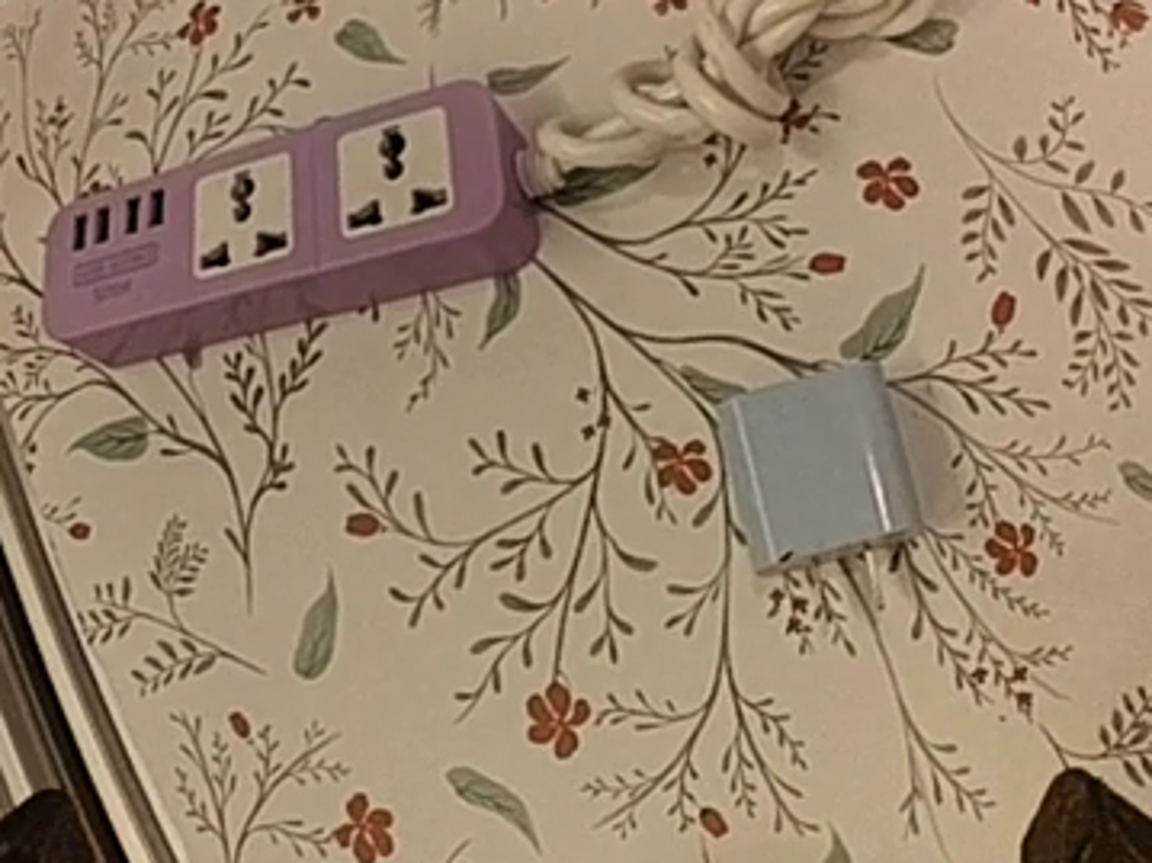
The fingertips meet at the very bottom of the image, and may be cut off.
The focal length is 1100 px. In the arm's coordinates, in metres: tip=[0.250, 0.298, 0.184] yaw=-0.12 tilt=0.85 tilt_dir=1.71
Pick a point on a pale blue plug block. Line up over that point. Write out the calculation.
Pale blue plug block: at (810, 447)
Going straight down, the gripper lands at: (763, 762)
Offset right in the picture ≈ 0.018 m
Offset up in the picture ≈ 0.073 m
Picture right, in the arm's axes = (cos(yaw), sin(yaw)) = (cos(-0.12), sin(-0.12)) = (0.993, -0.120)
Picture up, in the arm's axes = (-sin(yaw), cos(yaw)) = (0.120, 0.993)
Move = offset right × picture right + offset up × picture up = 0.018 × (0.993, -0.120) + 0.073 × (0.120, 0.993) = (0.027, 0.070) m
Goal = tip + move = (0.250, 0.298) + (0.027, 0.070) = (0.277, 0.368) m
Distance to move = √(0.027² + 0.070²) = 0.075 m
Lined up to begin with (within 0.02 m)? 0.075 ≥ 0.02, so no
